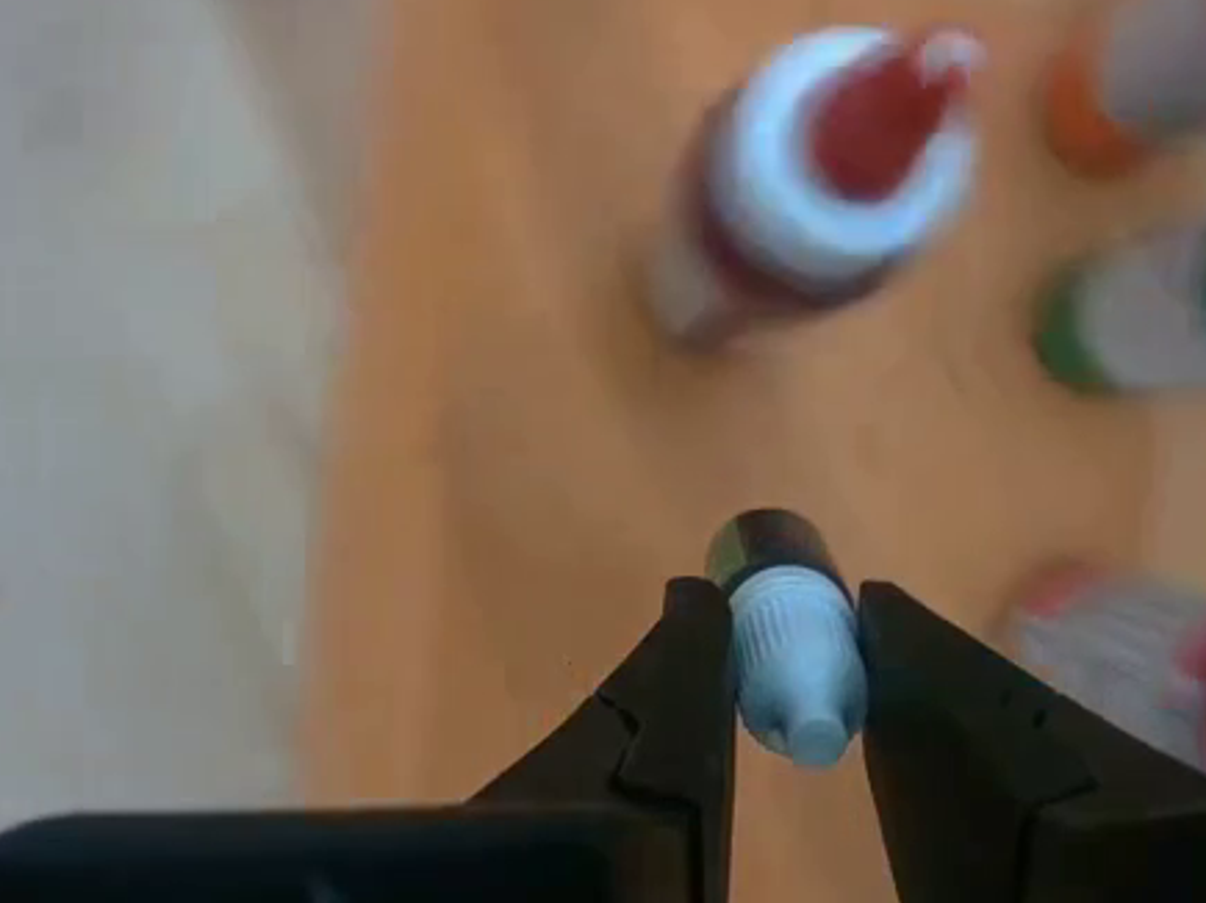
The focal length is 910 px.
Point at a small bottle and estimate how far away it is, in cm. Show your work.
Pixel: (830, 159)
Edges: (739, 89), (891, 269)
Apparent size = √((891 - 739)² + (269 - 89)²) = 236 px
Physical size ≈ 2.9 cm
Depth = focal length · physical size / apparent size = 910 · 2.9 / 236 = 11.2 cm
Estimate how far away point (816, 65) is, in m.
0.106
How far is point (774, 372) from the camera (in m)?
0.208
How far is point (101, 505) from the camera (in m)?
0.188
